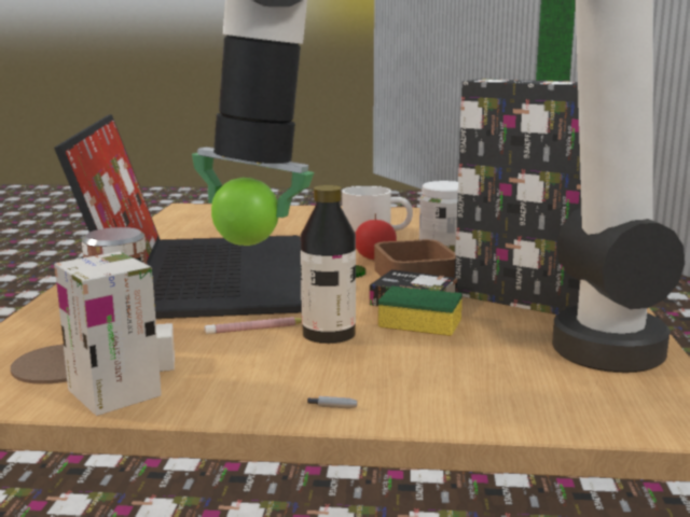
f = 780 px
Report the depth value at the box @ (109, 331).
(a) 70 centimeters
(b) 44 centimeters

a

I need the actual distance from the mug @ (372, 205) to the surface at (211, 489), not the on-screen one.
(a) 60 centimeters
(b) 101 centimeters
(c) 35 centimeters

b

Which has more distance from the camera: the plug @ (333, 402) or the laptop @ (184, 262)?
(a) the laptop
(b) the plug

a

